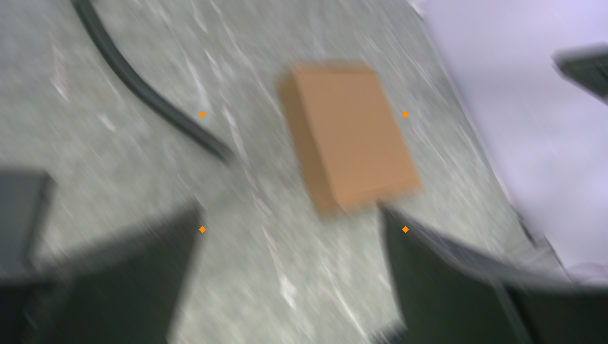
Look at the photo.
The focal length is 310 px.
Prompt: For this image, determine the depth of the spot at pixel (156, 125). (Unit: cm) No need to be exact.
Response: 47 cm.

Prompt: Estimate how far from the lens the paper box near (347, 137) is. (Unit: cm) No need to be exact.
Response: 53 cm.

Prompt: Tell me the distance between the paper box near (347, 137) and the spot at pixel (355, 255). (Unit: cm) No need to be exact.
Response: 20 cm.

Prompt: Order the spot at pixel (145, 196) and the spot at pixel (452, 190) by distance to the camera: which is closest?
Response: The spot at pixel (145, 196).

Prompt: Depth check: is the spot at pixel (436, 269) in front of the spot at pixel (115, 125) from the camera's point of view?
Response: Yes.

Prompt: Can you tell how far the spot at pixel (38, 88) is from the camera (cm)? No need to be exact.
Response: 42 cm.

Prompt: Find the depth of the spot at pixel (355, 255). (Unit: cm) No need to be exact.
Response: 53 cm.

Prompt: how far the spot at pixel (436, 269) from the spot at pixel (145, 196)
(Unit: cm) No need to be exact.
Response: 43 cm.

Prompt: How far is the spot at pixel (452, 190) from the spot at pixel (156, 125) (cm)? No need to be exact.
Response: 60 cm.

